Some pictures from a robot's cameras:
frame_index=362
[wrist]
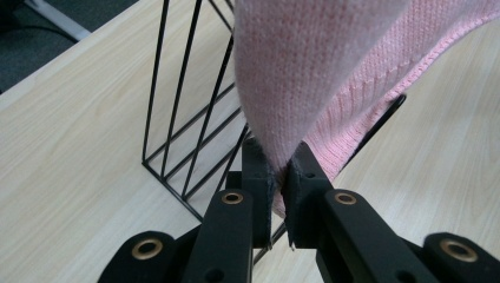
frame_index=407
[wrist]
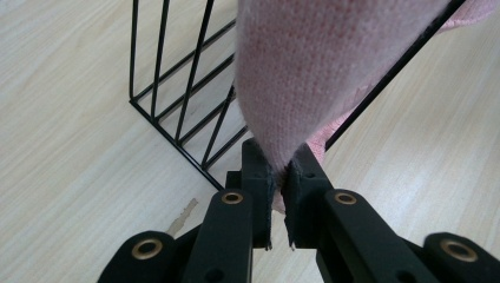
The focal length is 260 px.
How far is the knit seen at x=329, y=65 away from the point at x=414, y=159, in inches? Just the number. 8.3
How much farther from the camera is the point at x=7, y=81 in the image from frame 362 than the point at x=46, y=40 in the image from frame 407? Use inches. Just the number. 35.5
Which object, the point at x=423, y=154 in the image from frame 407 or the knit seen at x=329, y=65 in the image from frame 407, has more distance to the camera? point at x=423, y=154 in the image from frame 407
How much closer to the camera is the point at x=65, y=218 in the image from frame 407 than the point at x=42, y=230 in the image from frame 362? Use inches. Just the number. 2.0
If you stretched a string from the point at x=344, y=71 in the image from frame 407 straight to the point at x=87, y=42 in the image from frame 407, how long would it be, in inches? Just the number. 11.6
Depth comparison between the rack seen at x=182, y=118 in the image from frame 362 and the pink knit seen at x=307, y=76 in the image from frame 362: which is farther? rack
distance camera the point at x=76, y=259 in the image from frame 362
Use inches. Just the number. 9.7
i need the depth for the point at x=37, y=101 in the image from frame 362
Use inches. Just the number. 12.6
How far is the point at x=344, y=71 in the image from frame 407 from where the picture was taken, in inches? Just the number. 2.7
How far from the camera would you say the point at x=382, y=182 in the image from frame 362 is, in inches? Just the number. 11.4
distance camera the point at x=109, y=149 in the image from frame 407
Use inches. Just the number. 8.9
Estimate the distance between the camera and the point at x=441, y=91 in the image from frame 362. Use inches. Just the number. 13.7
